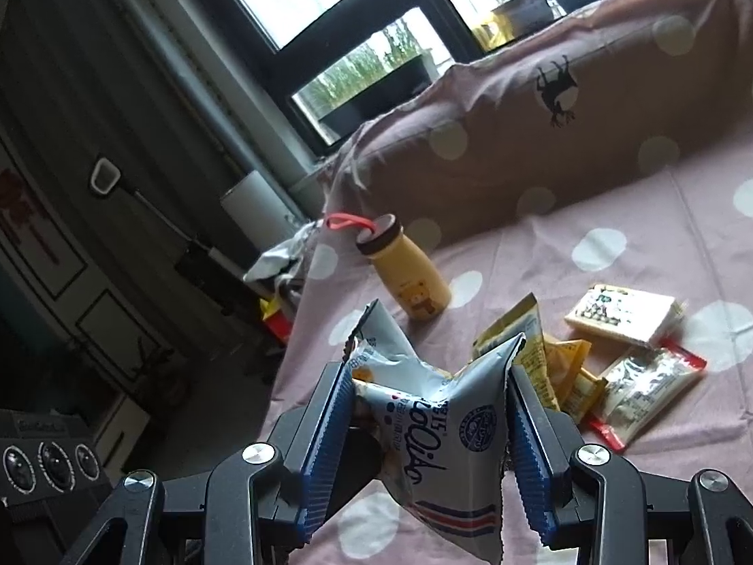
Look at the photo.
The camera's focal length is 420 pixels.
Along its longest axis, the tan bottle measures 5.3 in.
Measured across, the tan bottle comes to 2.5 in.
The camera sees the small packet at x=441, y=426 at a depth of 4.0 in.
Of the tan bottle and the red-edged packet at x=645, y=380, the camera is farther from the tan bottle.
